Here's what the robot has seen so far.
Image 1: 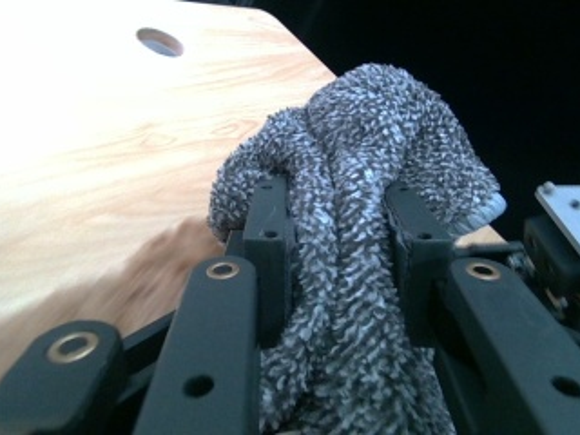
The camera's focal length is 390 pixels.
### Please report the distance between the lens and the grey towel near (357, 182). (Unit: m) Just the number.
0.096

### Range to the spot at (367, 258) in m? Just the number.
0.087

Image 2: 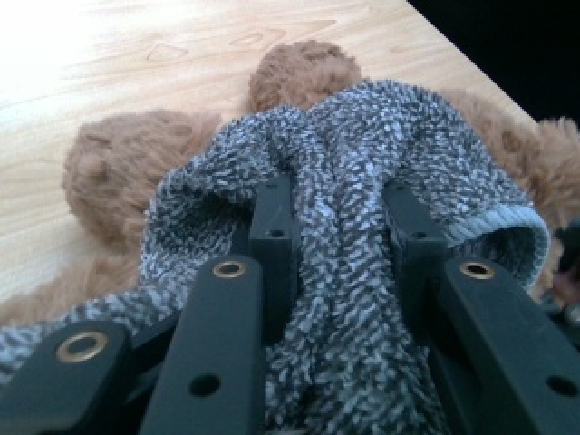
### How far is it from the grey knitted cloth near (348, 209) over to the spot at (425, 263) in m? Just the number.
0.022

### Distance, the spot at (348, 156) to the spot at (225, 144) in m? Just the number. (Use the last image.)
0.034

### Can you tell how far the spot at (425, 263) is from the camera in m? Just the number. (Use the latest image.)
0.080

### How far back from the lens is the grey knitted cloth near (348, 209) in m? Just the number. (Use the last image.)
0.092

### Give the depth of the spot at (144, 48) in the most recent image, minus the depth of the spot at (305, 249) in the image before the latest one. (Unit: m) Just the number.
0.180

